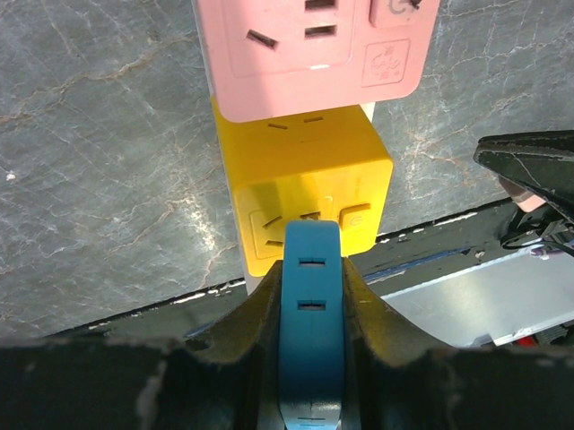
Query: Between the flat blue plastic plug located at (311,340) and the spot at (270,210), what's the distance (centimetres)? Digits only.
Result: 5.7
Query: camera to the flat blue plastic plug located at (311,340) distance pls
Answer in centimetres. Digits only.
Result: 9.5
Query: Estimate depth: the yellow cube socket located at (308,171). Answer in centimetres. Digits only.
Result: 13.0
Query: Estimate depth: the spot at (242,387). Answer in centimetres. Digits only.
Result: 6.0
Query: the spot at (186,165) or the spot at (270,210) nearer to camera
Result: spot at (270,210)
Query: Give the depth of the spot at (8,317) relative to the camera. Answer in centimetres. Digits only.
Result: 29.9
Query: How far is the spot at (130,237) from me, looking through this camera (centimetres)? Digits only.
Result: 26.6
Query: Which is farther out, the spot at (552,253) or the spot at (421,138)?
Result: spot at (552,253)
